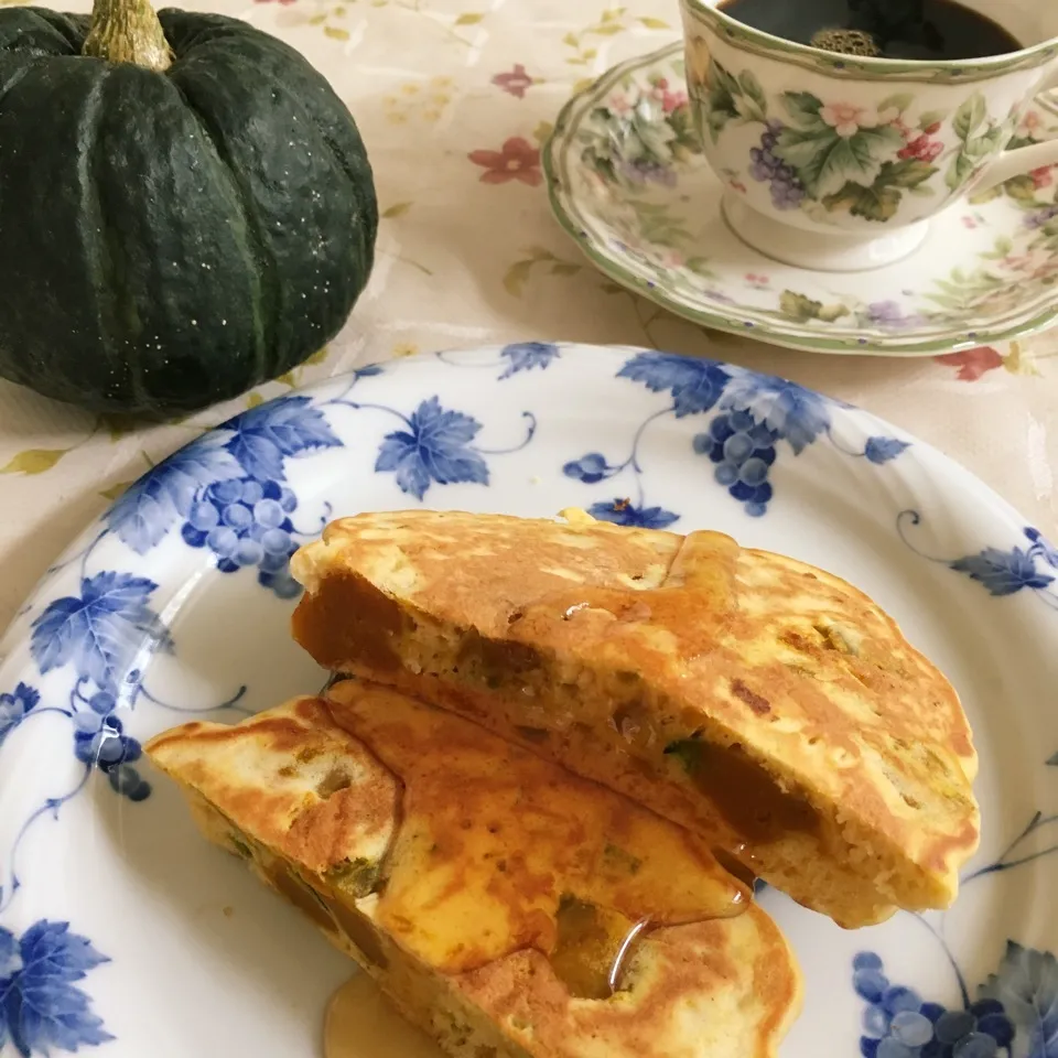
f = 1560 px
distance camera the surface at (107, 317) 29.3 cm.
what is distance of the pancake at (671, 687) to the camera 25.0 cm.
Could you figure out which of the surface at (101, 798) and the surface at (965, 19) is farther away? The surface at (965, 19).
How much is the distance from the surface at (101, 798) to the pancake at (671, 687)? 10.0 cm.
Would you say the surface at (794, 168) lies more than 20 cm from where the camera is? Yes.
